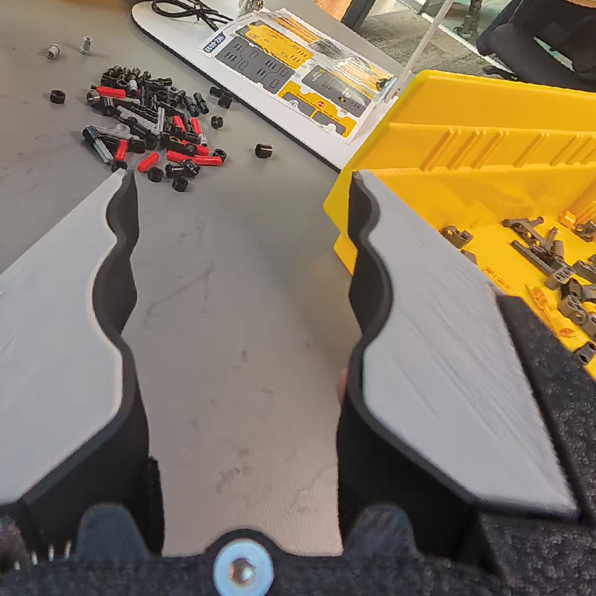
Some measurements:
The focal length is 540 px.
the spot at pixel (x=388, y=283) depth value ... 0.098 m
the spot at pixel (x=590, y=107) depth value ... 0.332 m
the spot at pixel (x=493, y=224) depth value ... 0.384 m
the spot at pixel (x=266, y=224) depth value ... 0.278 m
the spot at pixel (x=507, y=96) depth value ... 0.269 m
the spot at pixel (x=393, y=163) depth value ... 0.261 m
